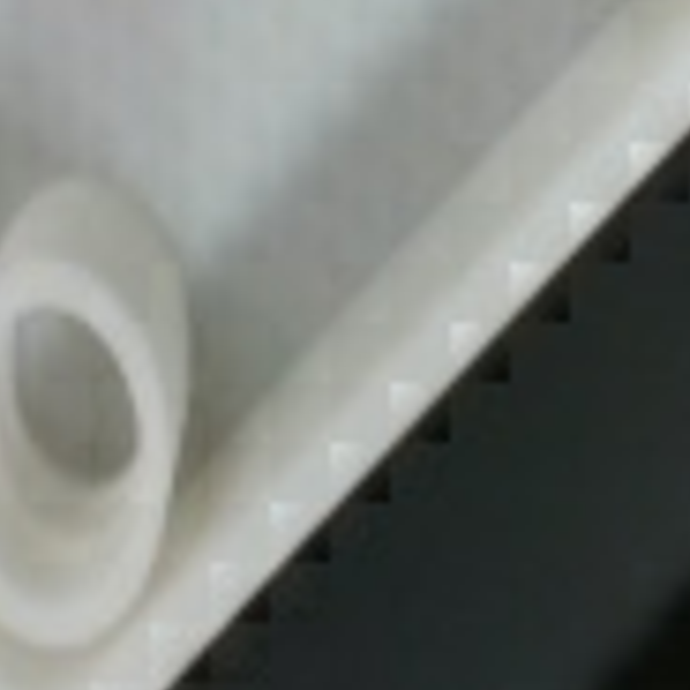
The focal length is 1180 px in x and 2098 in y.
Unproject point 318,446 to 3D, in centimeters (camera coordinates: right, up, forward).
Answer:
(-0.4, -0.8, 17.4)

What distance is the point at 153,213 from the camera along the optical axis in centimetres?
19.3

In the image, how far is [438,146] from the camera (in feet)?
0.625

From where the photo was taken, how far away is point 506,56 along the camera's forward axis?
0.188 m

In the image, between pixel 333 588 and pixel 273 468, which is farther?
pixel 333 588

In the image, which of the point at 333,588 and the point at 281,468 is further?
the point at 333,588

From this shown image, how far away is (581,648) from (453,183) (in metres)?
0.054

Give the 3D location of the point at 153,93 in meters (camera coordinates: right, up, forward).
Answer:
(-0.030, 0.023, 0.189)

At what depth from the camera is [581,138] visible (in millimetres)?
169

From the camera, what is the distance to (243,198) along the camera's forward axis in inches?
7.57

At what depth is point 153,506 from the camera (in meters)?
0.175

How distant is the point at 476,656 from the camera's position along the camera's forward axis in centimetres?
20.9

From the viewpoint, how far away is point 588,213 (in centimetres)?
16.6

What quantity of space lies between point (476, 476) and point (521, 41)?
43mm

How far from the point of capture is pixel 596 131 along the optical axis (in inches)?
6.55

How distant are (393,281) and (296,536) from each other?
3.1 centimetres

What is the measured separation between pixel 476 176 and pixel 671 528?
51 millimetres

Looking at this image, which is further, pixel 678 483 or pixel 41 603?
pixel 678 483

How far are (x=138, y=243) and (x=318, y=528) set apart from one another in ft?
0.139

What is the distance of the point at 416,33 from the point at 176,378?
48 mm

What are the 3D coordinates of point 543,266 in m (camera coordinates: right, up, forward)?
(0.028, 0.006, 0.168)
